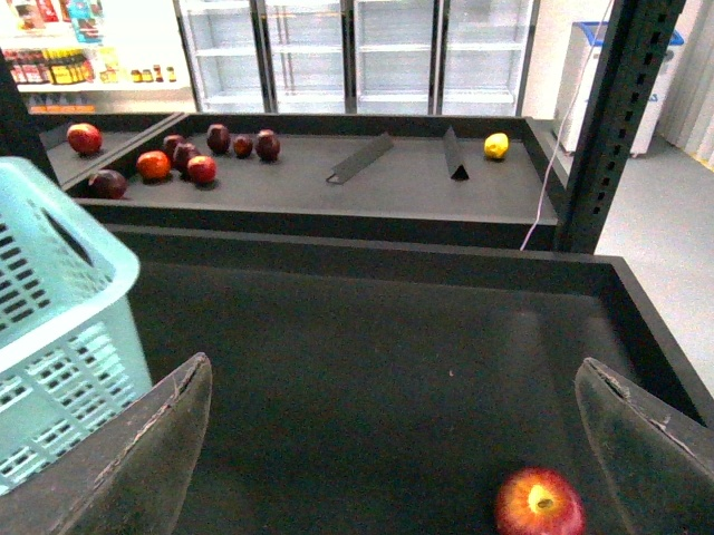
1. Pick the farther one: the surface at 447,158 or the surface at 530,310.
the surface at 447,158
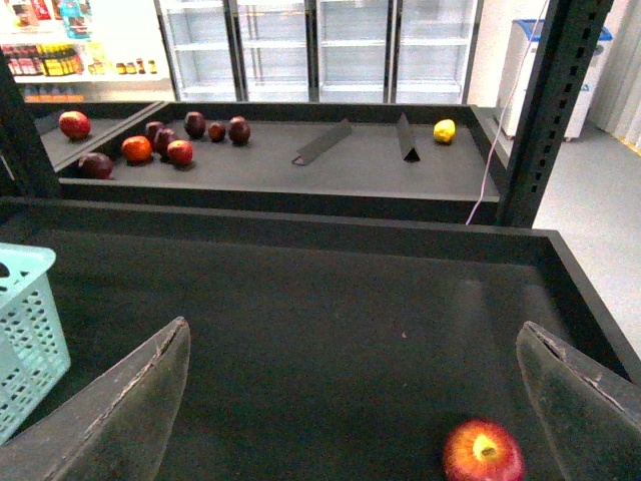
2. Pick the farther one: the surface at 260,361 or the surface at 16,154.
the surface at 16,154
